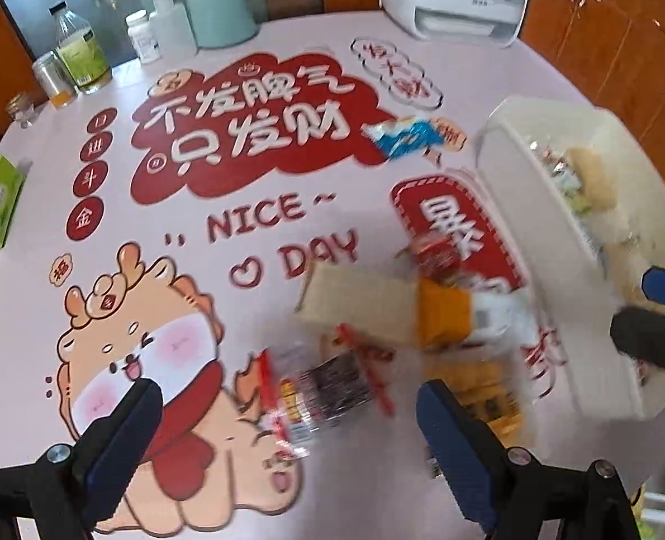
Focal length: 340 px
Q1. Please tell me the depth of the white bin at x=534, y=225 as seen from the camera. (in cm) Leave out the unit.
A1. 27

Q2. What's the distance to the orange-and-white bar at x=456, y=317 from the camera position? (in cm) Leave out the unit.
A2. 23

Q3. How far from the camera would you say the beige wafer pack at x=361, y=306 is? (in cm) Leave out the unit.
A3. 26

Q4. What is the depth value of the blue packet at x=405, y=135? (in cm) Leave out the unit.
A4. 34

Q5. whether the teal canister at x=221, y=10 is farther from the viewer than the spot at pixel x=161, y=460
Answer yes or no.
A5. Yes.

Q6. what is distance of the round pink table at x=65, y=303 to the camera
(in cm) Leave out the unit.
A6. 26

